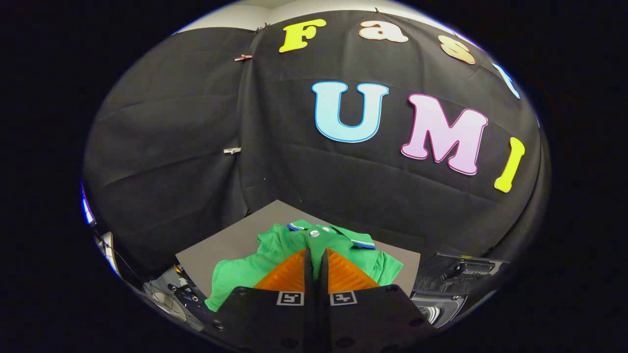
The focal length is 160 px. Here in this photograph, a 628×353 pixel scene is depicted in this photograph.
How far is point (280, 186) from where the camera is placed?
3.110 feet

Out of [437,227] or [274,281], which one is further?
[437,227]

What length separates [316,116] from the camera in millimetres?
665

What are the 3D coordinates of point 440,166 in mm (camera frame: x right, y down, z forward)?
(524, -62, 527)

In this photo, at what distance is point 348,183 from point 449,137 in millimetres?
544

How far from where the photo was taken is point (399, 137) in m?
0.564

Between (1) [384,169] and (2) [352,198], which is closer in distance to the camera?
(1) [384,169]

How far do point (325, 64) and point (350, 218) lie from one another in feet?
2.986

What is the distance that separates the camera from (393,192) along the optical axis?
2.217 ft

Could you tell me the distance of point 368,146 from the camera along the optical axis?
0.637 meters

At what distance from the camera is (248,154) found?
0.868 metres

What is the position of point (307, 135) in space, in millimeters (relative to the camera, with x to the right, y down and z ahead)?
(-53, -242, 725)

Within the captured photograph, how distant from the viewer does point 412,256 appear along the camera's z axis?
0.780ft

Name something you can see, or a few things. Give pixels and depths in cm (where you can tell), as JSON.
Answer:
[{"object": "black cloth wall", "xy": [171, 147]}, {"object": "grey desk", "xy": [230, 240], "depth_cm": 27.6}, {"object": "polo shirt", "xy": [274, 262]}, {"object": "dark appliance", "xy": [456, 274]}]

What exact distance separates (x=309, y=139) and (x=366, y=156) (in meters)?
0.282

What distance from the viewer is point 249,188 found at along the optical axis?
0.967m

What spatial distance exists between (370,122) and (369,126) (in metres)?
0.022

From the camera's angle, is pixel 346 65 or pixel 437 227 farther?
pixel 437 227
